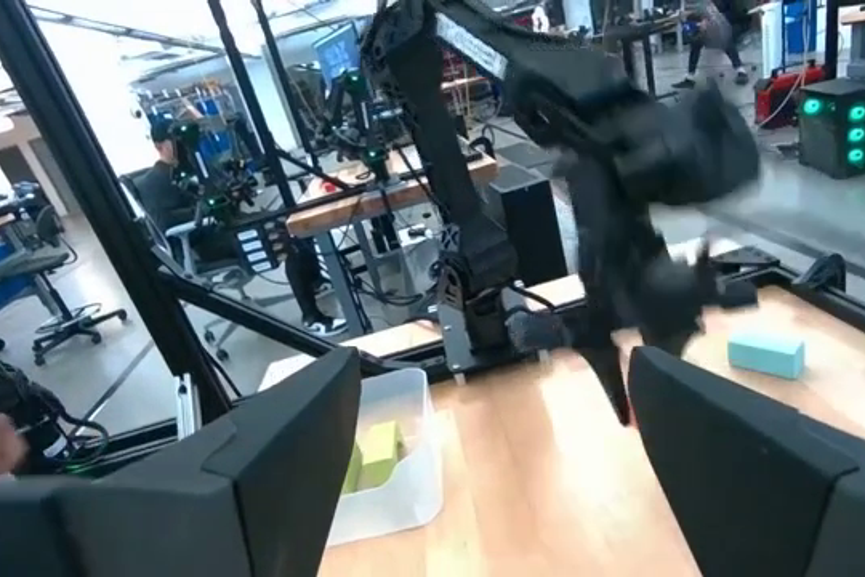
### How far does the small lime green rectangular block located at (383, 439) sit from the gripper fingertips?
43.7 centimetres

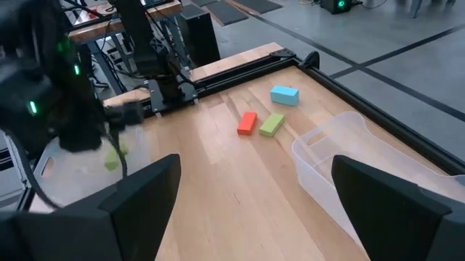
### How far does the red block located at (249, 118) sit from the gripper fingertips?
41.8 centimetres

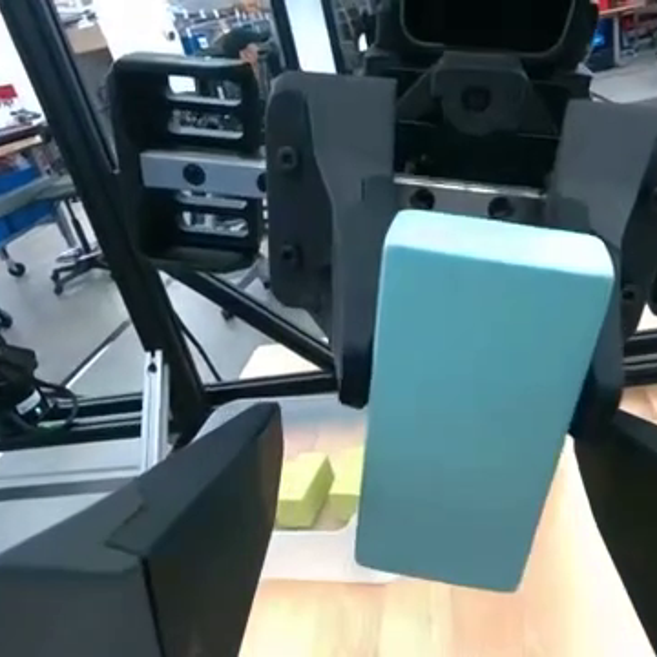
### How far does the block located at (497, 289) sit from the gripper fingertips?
4.0 centimetres

